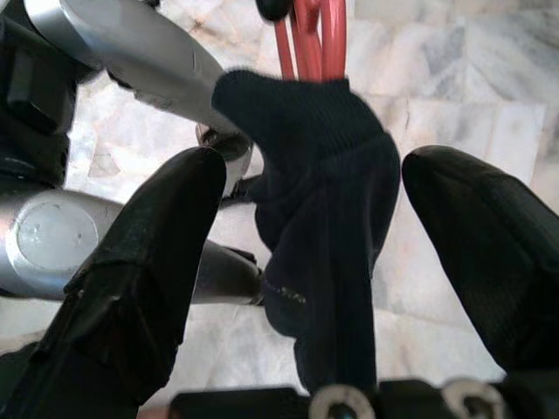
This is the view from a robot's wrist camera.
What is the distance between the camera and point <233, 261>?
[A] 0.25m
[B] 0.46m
B

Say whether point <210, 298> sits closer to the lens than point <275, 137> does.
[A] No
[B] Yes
A

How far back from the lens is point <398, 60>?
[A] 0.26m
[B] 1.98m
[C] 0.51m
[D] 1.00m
D

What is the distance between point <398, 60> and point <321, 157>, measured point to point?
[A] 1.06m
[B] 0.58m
A

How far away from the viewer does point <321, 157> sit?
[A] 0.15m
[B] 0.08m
B

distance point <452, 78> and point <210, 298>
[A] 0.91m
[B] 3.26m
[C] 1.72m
A

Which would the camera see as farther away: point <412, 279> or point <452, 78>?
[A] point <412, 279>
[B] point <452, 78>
B

